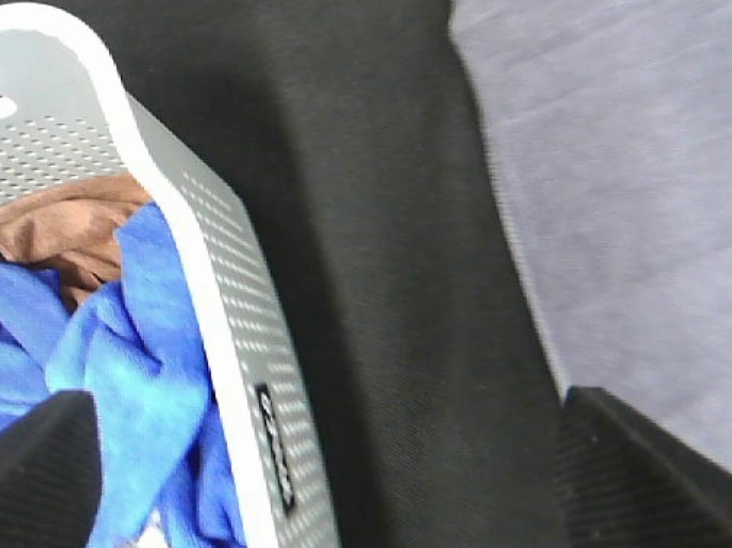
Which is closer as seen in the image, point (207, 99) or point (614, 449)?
point (614, 449)

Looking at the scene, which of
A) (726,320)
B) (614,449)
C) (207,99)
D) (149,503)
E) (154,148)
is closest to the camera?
(614,449)

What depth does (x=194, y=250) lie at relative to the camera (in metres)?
0.282

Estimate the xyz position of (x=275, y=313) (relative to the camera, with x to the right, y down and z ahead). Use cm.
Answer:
(-5.0, 2.2, 39.9)

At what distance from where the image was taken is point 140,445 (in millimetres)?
359

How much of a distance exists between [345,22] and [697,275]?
0.253 m

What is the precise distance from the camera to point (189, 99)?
458mm

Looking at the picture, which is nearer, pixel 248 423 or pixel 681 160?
pixel 248 423

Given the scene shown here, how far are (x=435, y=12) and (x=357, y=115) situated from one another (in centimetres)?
7.9

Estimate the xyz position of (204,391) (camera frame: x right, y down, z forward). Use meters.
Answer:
(-0.079, 0.058, 0.351)

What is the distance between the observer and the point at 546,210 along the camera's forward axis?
1.364ft

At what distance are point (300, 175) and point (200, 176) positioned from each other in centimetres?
11.0

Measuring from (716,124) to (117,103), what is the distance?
1.057 ft

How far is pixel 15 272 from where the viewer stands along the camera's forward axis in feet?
1.281

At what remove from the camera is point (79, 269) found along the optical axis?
413 millimetres

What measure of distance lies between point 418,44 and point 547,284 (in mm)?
165

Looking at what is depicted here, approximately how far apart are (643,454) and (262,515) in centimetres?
19.5

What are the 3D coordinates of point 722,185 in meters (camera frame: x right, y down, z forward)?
(0.193, -0.049, 0.404)

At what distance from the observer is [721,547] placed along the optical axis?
0.080 metres

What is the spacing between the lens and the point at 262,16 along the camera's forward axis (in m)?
0.458

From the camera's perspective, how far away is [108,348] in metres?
0.341

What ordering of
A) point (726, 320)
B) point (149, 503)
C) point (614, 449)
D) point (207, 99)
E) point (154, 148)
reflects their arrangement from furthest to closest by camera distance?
1. point (207, 99)
2. point (726, 320)
3. point (149, 503)
4. point (154, 148)
5. point (614, 449)

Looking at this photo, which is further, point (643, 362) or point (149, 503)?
point (643, 362)
